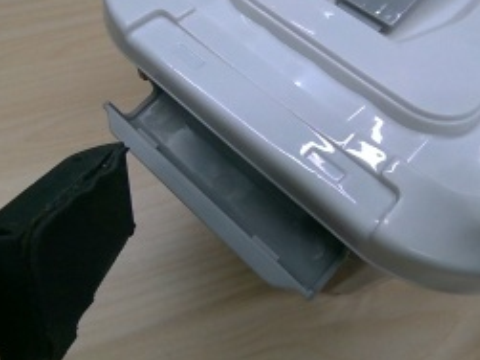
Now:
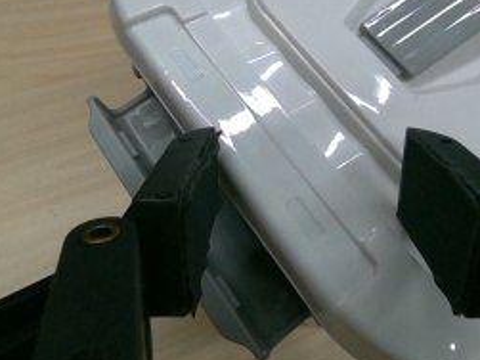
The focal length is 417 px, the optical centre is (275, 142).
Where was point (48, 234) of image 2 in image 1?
hidden
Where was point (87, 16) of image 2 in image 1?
out of view
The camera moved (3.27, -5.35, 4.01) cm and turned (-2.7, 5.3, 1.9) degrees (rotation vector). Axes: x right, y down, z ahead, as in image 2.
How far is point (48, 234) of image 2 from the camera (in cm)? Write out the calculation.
Match in image 1: hidden, so can't triangulate
Depth ≈ 21.5 cm
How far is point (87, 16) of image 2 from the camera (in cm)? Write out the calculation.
Match in image 1: out of view, so can't triangulate
Depth ≈ 29.4 cm
